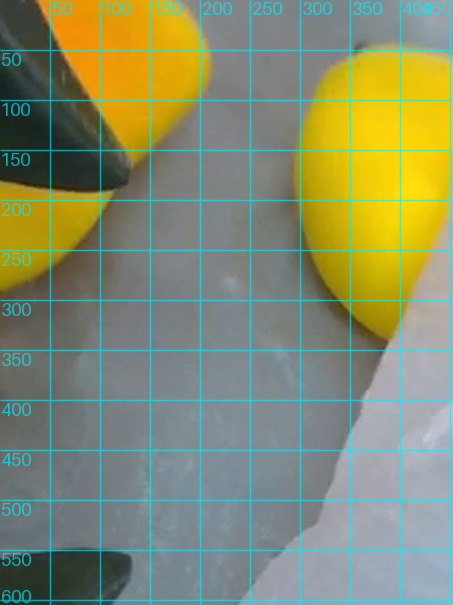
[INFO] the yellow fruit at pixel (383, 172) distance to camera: 213 millimeters
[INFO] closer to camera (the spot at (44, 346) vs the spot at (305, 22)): the spot at (44, 346)
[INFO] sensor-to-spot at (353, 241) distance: 219 millimeters
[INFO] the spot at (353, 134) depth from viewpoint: 216 millimeters
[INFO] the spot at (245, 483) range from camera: 219 millimeters
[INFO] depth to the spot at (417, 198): 212 millimeters
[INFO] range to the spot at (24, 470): 199 millimeters
